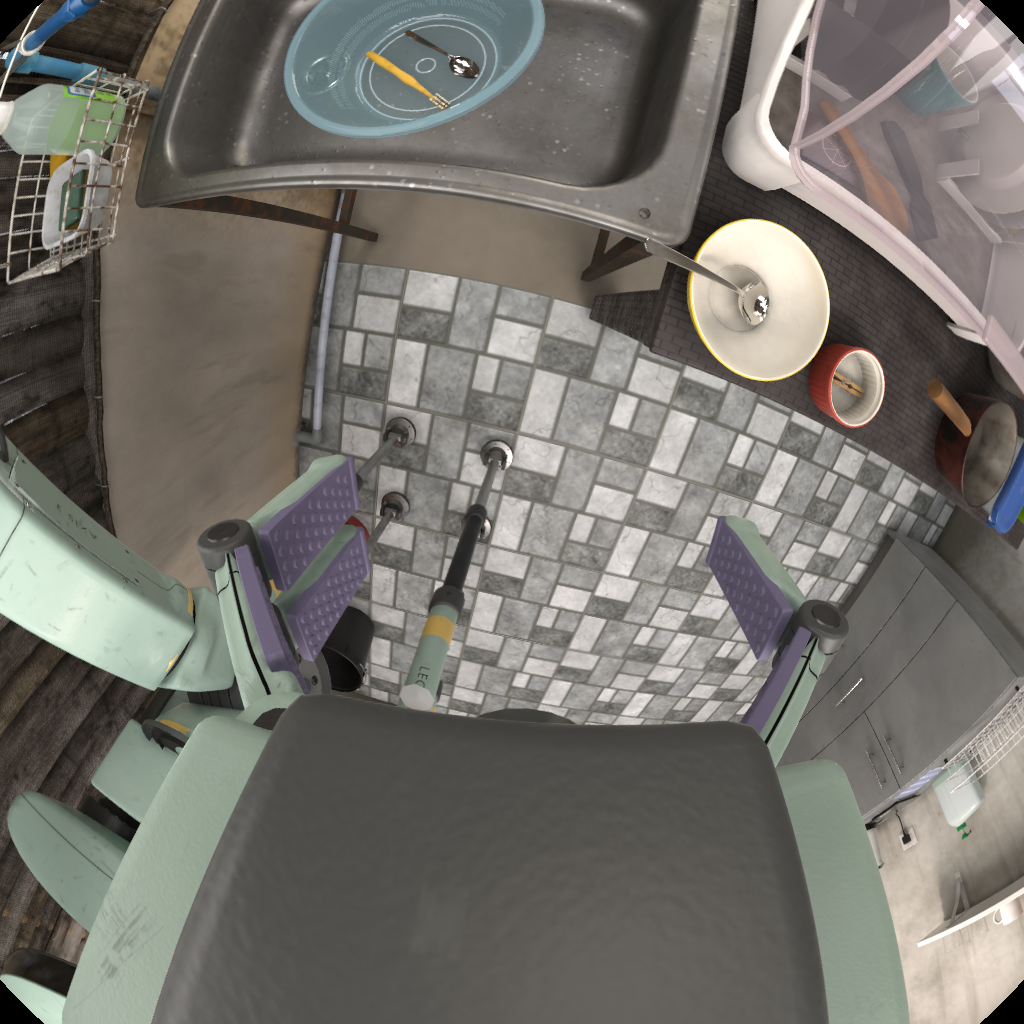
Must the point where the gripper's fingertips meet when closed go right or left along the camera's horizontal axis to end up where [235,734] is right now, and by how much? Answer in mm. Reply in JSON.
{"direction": "left", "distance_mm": 41}

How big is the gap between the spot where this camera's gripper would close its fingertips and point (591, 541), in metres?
1.238

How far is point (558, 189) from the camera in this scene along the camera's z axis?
0.272 m

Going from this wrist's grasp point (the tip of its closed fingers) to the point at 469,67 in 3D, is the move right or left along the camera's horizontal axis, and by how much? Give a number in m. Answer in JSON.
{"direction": "left", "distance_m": 0.058}

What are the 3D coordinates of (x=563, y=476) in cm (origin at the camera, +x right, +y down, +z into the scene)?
(15.4, -10.6, 123.9)

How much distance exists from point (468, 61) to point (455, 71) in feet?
0.069

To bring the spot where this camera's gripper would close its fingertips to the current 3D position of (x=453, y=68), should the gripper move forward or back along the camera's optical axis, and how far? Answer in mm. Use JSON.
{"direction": "forward", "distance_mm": 155}

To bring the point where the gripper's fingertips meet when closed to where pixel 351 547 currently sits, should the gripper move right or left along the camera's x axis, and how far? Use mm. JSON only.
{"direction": "left", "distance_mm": 60}

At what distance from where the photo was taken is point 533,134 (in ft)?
1.114

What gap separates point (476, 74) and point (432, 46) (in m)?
0.077

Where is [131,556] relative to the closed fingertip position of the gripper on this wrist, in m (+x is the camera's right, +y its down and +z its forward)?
(-0.281, 0.026, 0.079)

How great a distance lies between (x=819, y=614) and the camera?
3.11 inches

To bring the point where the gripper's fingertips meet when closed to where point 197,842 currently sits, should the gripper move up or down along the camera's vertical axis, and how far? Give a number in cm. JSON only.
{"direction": "down", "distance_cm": 2.8}

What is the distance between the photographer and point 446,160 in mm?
360

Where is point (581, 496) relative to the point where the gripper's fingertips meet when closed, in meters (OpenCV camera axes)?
(0.205, -0.053, 1.134)

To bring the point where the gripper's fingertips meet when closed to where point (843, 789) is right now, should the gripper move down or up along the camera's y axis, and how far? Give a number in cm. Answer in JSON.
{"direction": "down", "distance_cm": 2.7}

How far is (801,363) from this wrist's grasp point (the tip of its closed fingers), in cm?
35.0

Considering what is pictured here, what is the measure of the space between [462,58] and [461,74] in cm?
2.5

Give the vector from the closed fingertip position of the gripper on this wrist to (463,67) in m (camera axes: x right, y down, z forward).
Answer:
(-0.065, -0.529, 0.156)

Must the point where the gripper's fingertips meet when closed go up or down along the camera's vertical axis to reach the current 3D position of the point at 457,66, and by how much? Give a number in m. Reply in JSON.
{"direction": "up", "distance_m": 0.530}
